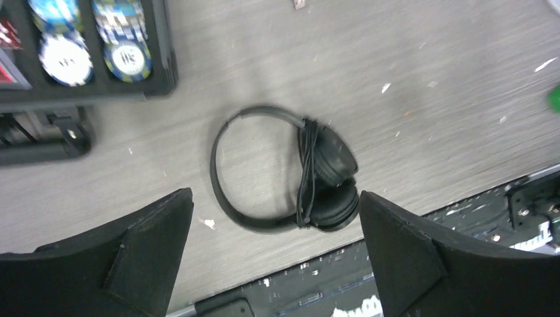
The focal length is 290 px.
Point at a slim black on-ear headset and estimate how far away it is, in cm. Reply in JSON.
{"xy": [327, 193], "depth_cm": 32.7}
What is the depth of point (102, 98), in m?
0.264
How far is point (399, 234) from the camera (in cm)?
9.9
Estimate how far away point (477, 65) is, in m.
0.373
